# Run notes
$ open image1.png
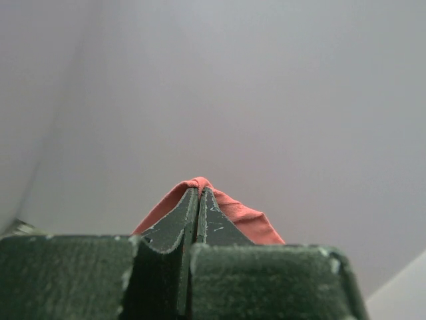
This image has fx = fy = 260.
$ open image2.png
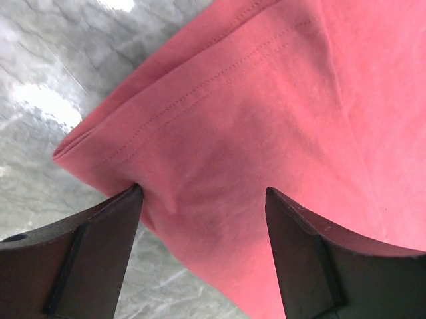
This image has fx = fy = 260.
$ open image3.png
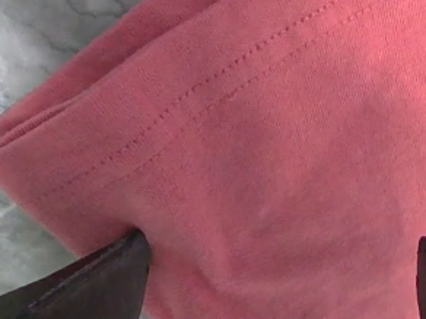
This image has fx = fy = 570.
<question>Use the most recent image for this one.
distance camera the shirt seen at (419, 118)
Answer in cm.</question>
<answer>15.1 centimetres, roughly.</answer>
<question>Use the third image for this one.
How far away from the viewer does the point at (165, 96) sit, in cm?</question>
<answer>The depth is 14.0 centimetres.</answer>
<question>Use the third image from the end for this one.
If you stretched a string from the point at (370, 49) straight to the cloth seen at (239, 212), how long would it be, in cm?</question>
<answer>About 63.7 centimetres apart.</answer>
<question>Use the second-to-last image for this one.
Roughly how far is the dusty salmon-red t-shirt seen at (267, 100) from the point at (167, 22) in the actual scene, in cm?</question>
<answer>It's about 6.6 centimetres.</answer>
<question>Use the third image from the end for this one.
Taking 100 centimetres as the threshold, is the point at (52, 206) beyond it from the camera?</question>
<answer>no</answer>
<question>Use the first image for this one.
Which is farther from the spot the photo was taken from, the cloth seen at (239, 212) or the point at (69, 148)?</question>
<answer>Farther: the point at (69, 148)</answer>
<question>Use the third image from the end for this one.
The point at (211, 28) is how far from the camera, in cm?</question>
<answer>Somewhere near 58.2 centimetres.</answer>
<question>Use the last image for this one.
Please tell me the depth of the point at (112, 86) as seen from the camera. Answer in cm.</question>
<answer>The depth is 13.8 centimetres.</answer>
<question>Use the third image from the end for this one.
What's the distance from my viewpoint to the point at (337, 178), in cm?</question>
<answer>Roughly 74.9 centimetres from the viewpoint.</answer>
